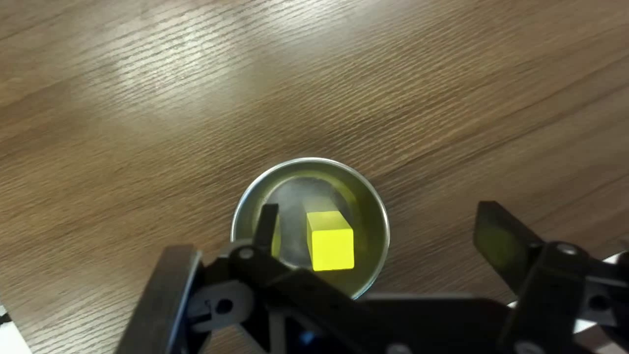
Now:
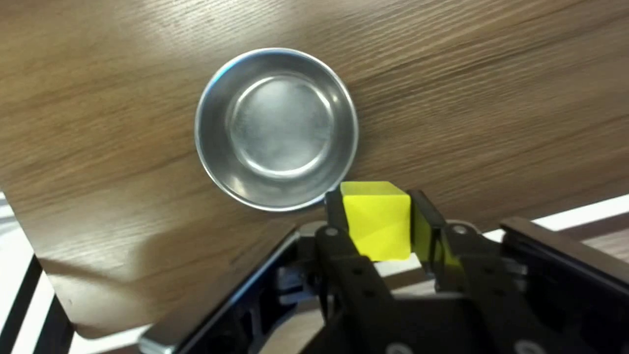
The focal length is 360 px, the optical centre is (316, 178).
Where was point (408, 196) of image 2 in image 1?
moved
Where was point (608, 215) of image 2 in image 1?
hidden
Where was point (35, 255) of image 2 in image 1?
out of view
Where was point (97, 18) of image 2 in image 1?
[122, 145]
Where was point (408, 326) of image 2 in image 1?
on the gripper
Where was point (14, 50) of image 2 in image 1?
[34, 185]
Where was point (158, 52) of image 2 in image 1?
[186, 170]
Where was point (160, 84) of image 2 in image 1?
[188, 201]
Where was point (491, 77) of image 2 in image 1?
[496, 160]
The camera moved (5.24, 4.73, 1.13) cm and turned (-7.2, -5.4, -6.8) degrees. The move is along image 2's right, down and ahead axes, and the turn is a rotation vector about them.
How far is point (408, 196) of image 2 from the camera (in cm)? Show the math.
In image 1: it moved, so can't triangulate
Estimated depth ≈ 16.3 cm
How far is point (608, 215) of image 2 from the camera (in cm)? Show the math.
In image 1: hidden, so can't triangulate
Estimated depth ≈ 31.7 cm
